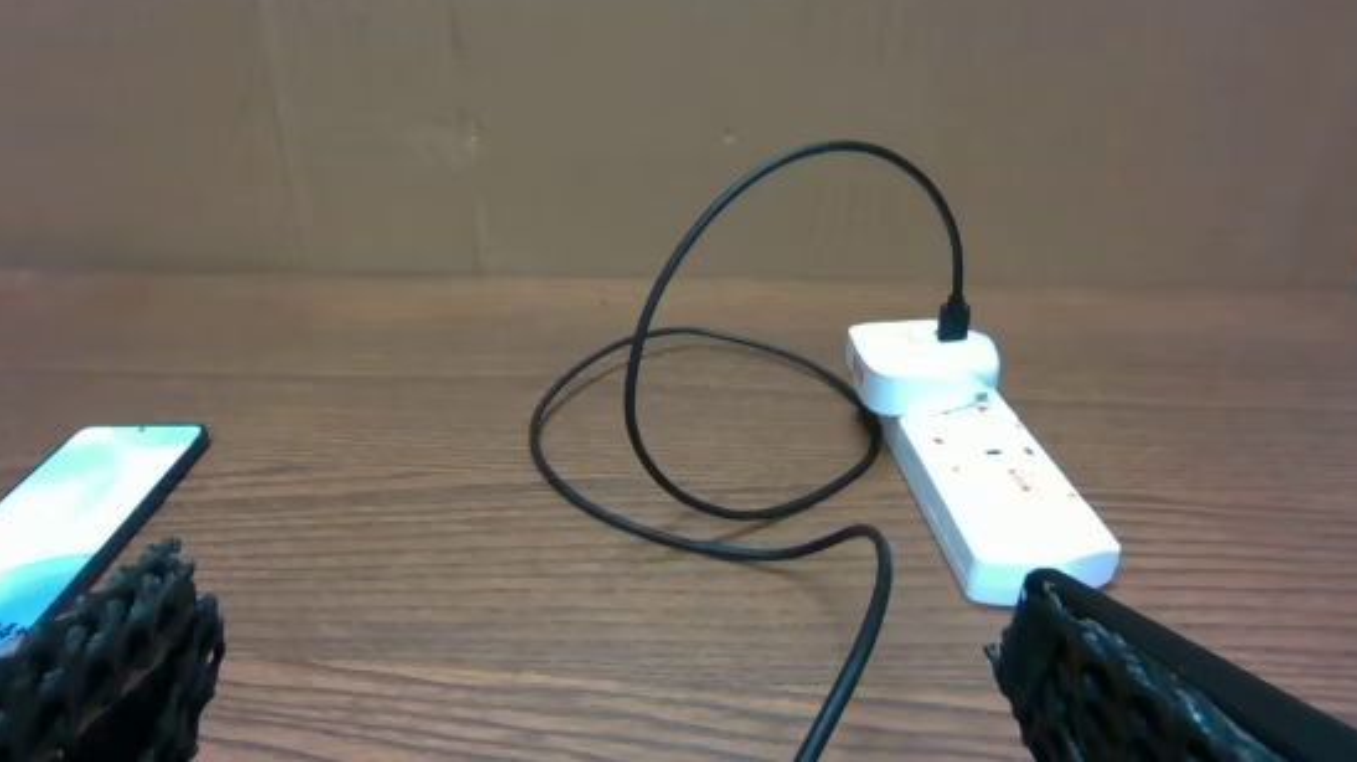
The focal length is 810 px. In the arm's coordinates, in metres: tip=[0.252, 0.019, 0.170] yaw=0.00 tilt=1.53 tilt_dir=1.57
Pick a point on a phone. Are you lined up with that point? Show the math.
Phone: at (26, 559)
Where the gripper would land if lowered straight down: below the picture
Error right in the picture ≈ -0.269 m
Error up in the picture ≈ 0.195 m
Picture right, in the arm's axes = (cos(yaw), sin(yaw)) = (cos(0.00), sin(0.00)) = (1.000, 0.000)
Picture up, in the arm's axes = (-sin(yaw), cos(yaw)) = (0.000, 1.000)
Move = error right × picture right + error up × picture up = -0.269 × (1.000, 0.000) + 0.195 × (0.000, 1.000) = (-0.269, 0.195) m
Target = tip + move = (0.252, 0.019) + (-0.269, 0.195) = (-0.017, 0.214) m
Distance to move = √((-0.269)² + 0.195²) = 0.332 m
Lined up (within 0.02 m)? 0.332 ≥ 0.02, so no
